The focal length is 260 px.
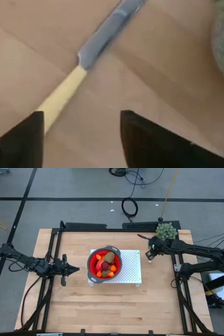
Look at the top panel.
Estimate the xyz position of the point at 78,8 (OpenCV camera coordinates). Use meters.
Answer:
(-0.028, -0.061, 0.208)

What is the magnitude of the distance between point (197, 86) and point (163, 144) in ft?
0.536

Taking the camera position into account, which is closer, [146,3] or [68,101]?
[68,101]

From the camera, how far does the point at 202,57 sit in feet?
0.778

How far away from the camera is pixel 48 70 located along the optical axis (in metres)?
0.195

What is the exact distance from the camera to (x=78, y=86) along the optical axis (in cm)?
20.0

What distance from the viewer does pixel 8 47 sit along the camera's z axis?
18.7 cm

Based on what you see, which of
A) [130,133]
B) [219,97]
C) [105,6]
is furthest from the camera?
[219,97]

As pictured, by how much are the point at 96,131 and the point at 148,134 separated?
0.394ft

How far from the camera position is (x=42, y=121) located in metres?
0.094

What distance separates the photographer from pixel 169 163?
73 mm

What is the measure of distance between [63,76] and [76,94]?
0.017 metres

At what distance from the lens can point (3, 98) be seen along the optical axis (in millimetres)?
181

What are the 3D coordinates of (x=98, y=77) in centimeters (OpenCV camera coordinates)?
(-1.2, -0.5, 20.7)

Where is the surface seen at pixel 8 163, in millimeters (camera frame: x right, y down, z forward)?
(-25, 19, 59)

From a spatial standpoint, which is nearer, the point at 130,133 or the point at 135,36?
the point at 130,133

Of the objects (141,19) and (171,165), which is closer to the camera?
(171,165)

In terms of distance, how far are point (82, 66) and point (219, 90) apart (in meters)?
0.116

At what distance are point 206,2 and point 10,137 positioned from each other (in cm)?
22.3

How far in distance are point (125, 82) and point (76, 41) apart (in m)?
0.051

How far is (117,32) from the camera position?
21.5cm

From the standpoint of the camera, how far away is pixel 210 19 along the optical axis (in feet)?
0.805

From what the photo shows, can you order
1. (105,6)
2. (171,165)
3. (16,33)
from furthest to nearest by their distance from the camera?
1. (105,6)
2. (16,33)
3. (171,165)
